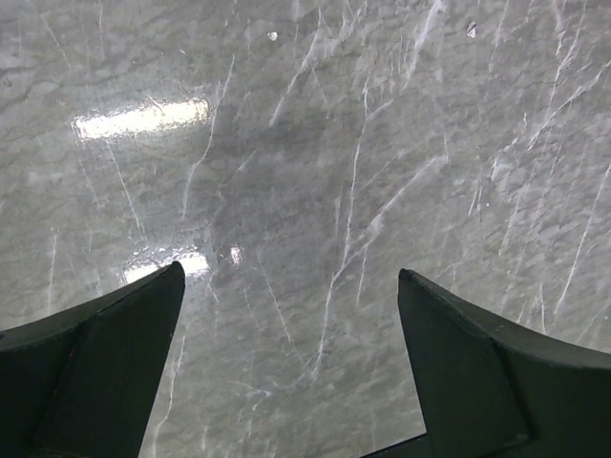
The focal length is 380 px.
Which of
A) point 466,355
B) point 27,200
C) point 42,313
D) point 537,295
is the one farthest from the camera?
point 537,295

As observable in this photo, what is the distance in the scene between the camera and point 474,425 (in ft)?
0.28

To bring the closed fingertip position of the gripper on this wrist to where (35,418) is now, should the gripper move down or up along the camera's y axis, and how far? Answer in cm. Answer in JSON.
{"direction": "down", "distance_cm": 1.7}

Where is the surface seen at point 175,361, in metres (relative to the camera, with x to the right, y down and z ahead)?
(-0.115, 0.115, 0.331)

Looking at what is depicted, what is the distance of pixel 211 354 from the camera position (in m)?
0.34

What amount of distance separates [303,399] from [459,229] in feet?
0.76

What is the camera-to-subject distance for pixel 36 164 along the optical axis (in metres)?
0.27

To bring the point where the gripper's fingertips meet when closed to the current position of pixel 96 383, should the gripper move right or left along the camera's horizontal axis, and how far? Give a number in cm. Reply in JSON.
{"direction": "left", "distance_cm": 4.4}

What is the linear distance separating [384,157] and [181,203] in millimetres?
178

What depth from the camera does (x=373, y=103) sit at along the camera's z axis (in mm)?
318

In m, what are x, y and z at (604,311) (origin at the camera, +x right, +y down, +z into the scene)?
(0.368, 0.098, 0.452)

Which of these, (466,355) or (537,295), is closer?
(466,355)

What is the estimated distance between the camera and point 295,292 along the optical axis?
343 mm

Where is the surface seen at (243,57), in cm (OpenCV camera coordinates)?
(-4.6, -13.3, 28.4)

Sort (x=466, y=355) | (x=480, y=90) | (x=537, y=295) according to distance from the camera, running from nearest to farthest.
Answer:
(x=466, y=355)
(x=480, y=90)
(x=537, y=295)

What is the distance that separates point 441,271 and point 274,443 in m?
0.24

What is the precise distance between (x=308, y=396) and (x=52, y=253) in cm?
26.4

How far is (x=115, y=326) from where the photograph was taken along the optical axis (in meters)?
0.10

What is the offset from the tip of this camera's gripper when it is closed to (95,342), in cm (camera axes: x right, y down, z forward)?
(-4.3, 0.9, -6.1)

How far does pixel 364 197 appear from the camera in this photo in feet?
1.11

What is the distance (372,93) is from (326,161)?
0.226 feet

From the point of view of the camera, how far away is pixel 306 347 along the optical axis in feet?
1.18

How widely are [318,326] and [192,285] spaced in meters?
0.12

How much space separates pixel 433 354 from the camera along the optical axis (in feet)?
0.35

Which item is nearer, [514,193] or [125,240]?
[125,240]

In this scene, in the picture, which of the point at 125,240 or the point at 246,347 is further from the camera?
the point at 246,347

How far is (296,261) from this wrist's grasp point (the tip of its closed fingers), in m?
0.19
